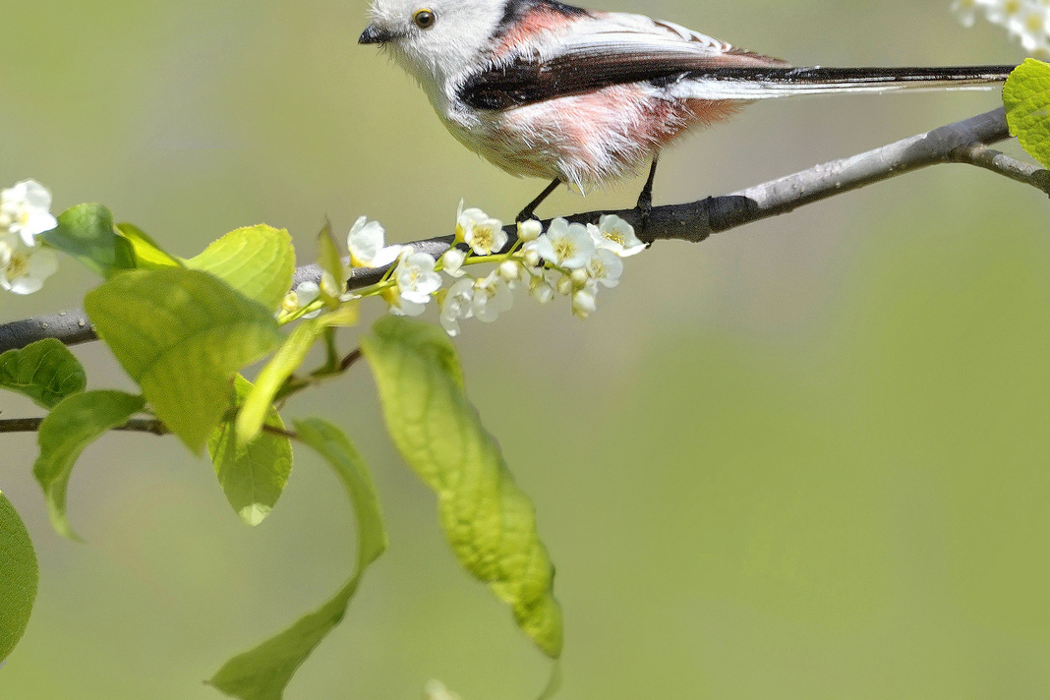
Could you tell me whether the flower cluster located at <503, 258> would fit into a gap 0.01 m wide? no
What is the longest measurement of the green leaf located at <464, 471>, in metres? 0.071 m
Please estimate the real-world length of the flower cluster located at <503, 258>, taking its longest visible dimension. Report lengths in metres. 0.081 m
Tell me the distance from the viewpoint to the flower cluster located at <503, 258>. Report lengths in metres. 0.339 m
